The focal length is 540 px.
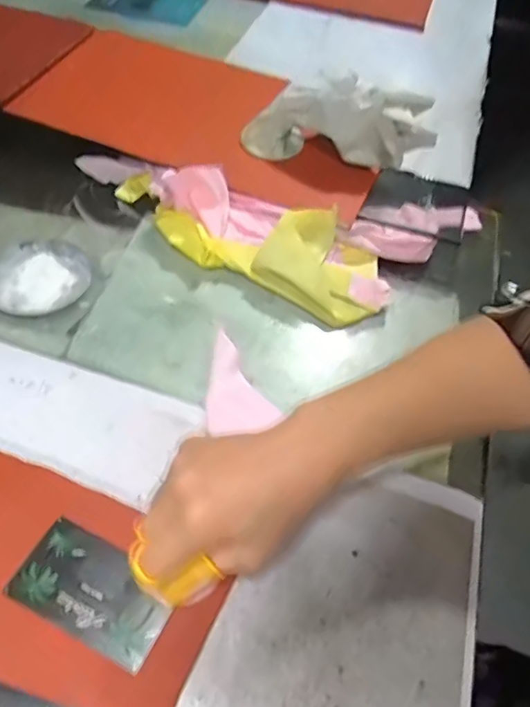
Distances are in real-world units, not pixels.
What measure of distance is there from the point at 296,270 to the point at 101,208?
0.681 ft

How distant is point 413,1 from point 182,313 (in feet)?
2.671

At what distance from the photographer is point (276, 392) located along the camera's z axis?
1.343 ft

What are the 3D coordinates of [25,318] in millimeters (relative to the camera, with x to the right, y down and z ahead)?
(-192, -28, 431)

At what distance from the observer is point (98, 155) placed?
54.9cm

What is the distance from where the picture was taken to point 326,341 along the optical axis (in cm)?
43.1

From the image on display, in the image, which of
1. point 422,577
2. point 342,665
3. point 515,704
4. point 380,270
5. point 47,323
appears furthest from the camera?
point 380,270

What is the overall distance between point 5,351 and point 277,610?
0.879ft

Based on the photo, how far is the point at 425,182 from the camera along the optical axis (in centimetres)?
54.4

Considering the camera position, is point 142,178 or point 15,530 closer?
point 15,530

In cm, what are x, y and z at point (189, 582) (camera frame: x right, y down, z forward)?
(-4.0, 11.9, 28.2)

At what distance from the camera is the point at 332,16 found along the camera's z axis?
753 mm

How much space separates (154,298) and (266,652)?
0.903ft

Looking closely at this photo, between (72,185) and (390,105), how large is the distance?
35.7 cm

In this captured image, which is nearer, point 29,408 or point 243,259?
point 29,408

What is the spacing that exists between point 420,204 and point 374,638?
0.383 m

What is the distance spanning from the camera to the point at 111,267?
1.569 ft

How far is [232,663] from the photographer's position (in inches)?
11.33

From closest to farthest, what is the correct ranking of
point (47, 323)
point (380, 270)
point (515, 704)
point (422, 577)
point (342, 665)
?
1. point (342, 665)
2. point (422, 577)
3. point (515, 704)
4. point (47, 323)
5. point (380, 270)

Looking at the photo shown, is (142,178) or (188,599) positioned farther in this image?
(142,178)

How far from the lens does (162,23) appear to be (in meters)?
0.745

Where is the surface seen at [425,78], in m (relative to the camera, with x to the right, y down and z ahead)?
(0.225, -0.387, 0.758)

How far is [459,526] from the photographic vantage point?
344 millimetres
